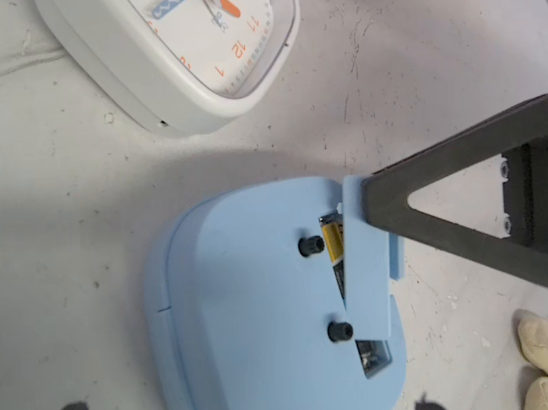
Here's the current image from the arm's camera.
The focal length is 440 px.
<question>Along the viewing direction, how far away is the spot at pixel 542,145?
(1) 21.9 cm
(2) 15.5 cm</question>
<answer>2</answer>
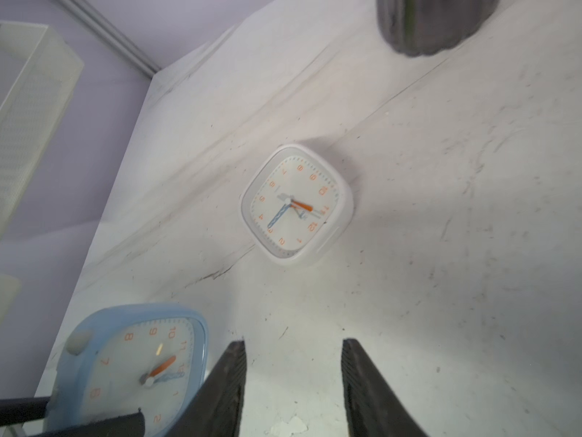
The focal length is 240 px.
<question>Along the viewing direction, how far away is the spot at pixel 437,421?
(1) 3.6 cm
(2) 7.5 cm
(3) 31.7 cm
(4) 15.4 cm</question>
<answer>4</answer>
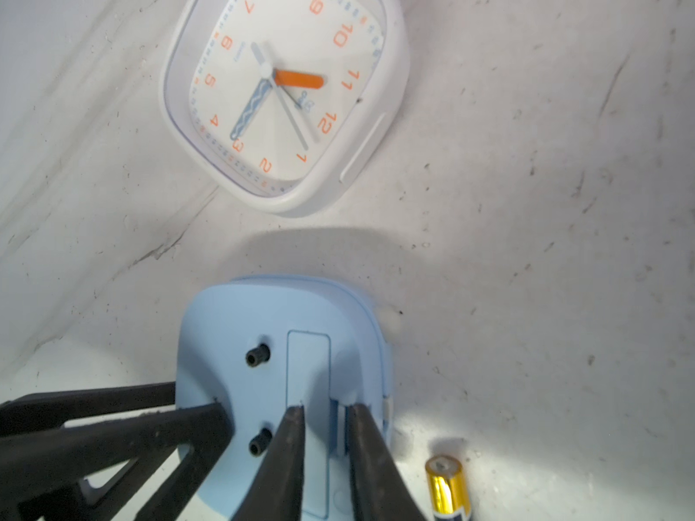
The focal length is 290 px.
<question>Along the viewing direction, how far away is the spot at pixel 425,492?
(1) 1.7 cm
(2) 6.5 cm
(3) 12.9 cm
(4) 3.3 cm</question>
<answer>3</answer>
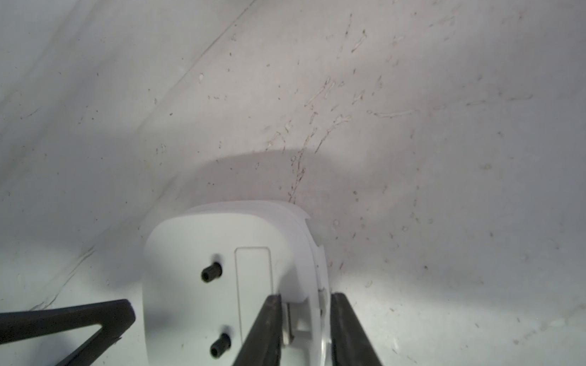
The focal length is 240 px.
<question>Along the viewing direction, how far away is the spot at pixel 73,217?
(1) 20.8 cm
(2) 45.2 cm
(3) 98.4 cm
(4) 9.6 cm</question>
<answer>1</answer>
